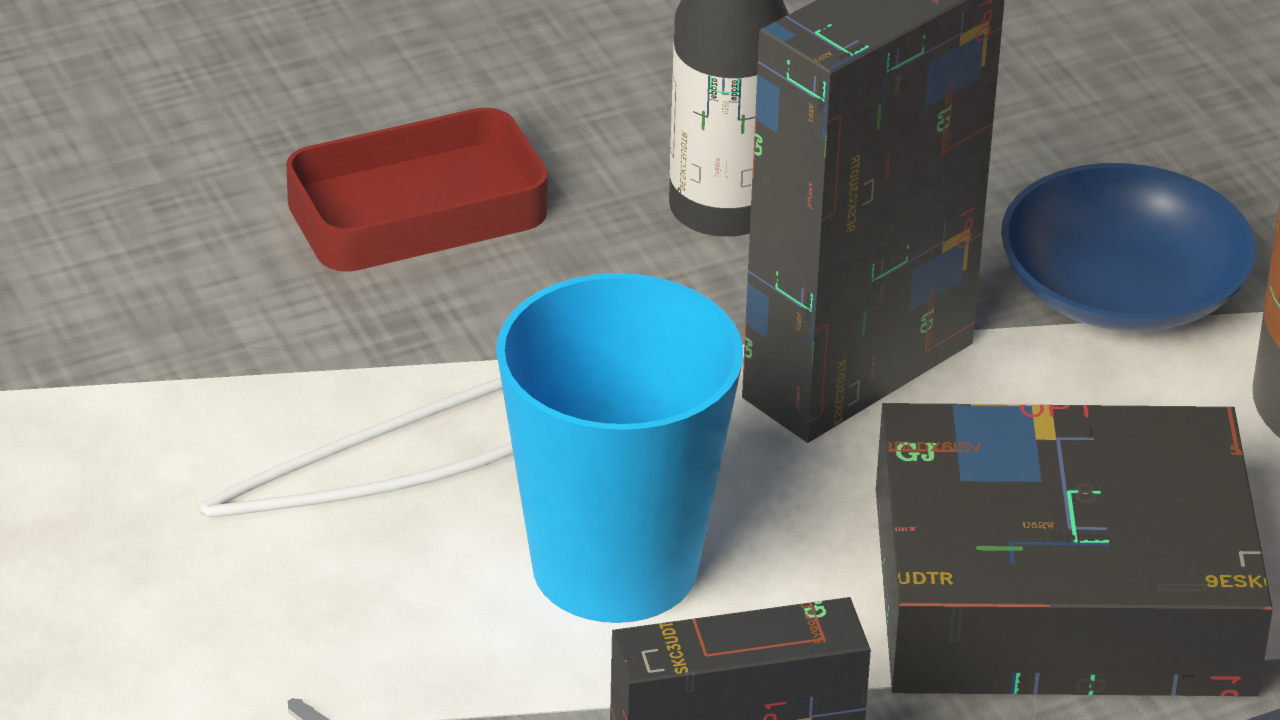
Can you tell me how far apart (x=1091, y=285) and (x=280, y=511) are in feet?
1.15

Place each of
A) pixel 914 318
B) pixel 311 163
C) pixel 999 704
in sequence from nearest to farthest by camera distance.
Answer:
pixel 999 704, pixel 914 318, pixel 311 163

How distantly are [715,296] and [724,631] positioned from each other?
29.2 centimetres

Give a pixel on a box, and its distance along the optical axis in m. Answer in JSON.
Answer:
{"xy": [1069, 551], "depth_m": 1.482}

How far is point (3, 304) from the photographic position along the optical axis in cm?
165.2

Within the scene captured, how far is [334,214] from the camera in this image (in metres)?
1.70

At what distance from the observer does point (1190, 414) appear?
60.75 inches

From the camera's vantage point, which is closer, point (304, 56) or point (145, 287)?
point (145, 287)

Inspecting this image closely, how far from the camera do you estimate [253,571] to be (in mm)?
1531

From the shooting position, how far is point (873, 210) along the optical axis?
1.54m

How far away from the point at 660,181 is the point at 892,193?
19.8 cm

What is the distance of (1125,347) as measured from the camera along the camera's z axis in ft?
5.40

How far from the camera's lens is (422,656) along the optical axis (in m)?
1.50

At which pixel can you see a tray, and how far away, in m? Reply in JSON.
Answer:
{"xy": [416, 189], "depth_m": 1.713}

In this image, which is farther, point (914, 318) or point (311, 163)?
point (311, 163)

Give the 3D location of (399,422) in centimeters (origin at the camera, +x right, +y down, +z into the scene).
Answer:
(-9.4, 2.4, 159.3)

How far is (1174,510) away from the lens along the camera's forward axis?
4.922 ft

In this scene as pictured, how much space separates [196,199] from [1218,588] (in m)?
0.48

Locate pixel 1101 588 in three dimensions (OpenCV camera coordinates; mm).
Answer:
(166, 82, 1467)
